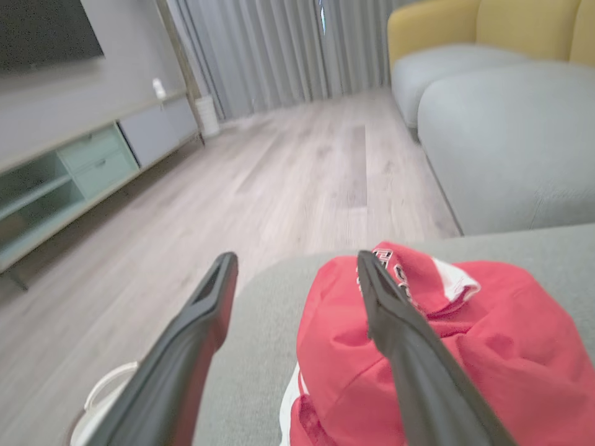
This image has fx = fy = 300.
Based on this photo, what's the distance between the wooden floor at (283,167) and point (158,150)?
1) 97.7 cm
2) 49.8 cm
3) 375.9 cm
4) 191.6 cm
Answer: 1
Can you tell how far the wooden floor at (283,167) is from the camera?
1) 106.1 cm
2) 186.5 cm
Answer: 2
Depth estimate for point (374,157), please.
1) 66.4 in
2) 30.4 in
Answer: 1
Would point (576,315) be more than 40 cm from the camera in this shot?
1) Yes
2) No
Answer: 2
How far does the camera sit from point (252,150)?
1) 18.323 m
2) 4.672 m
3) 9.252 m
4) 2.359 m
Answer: 4
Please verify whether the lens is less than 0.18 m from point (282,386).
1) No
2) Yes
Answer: 1
